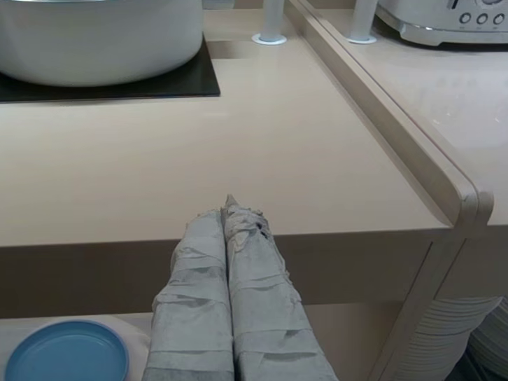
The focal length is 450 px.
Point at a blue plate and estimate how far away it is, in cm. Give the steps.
Position in the image: (68, 363)
Endpoints: (5, 371), (127, 371)
Size in pixels = 127 - 5 = 122 px
Real size ≈ 19.2 cm
Depth = focal length · real size / size in pixels = 450 · 19.2 / 122 = 70.8 cm
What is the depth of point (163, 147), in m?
0.469
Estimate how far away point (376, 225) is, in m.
0.373
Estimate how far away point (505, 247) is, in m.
0.395
